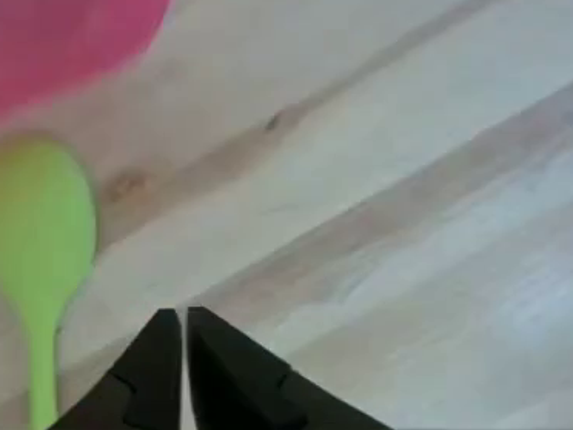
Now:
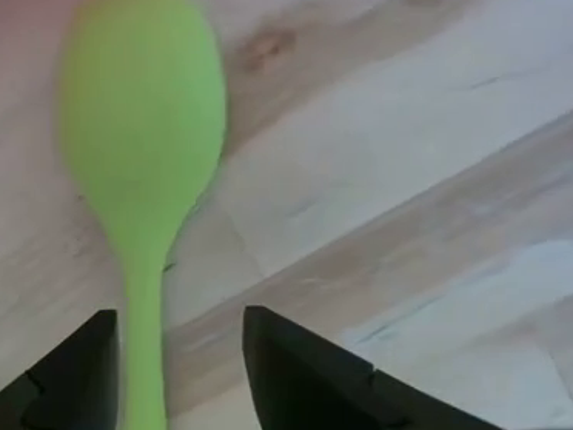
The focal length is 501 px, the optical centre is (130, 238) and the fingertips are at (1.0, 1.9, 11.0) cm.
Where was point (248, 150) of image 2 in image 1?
[114, 250]
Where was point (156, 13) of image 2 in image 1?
[46, 167]
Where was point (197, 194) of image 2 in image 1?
[78, 280]
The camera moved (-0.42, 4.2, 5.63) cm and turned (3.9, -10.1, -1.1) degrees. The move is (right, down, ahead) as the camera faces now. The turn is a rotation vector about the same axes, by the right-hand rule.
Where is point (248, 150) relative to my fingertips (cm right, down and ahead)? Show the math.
In image 1: (114, 250)
Lens distortion: small
Without the rotation = (114, 250) rotated by (-3.9, 10.1, 1.1) degrees = (202, 285)
Shift in y = 285 − 150 = 135 px
Pixels from centre = 285 − 238 = 47 px
Depth = (focal length × move down − pixels from centre × move ahead) ÷ shift = (501 × 4.2 − 47 × 5.63) ÷ 135 = (2104.2 − 264.61) ÷ 135 = 1839.59 ÷ 135 = 13.6 cm
Right of the camera = (x − centre x) × depth ÷ focal length = (248 − 130) × 13.6 ÷ 501 = 3.2 cm
Down from the camera = (y − centre y) × depth ÷ focal length = (150 − 238) × 13.6 ÷ 501 = -2.4 cm
Offset = (right, down, depth) − fingertips = (3.2, -2.4, 13.6) − (1.0, 1.9, 11.0) = (2.2, -4.3, 2.6) cm
Between the fingers? no
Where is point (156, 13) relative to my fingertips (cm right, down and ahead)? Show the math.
In image 1: (46, 167)
Lens distortion: small
Without the rotation = (46, 167) rotated by (-3.9, 10.1, 1.1) degrees = (136, 202)
Shift in y = 202 − 13 = 189 px
Pixels from centre = 202 − 238 = -36 px
Depth = (focal length × move down − pixels from centre × move ahead) ÷ shift = (501 × 4.2 − (-36) × 5.63) ÷ 189 = (2104.2 − (-202.68)) ÷ 189 = 2306.88 ÷ 189 = 12.2 cm
Right of the camera = (x − centre x) × depth ÷ focal length = (156 − 130) × 12.2 ÷ 501 = 0.6 cm
Down from the camera = (y − centre y) × depth ÷ focal length = (13 − 238) × 12.2 ÷ 501 = -5.5 cm
Offset = (right, down, depth) − fingertips = (0.6, -5.5, 12.2) − (1.0, 1.9, 11.0) = (-0.4, -7.4, 1.2) cm
Between the fingers? no
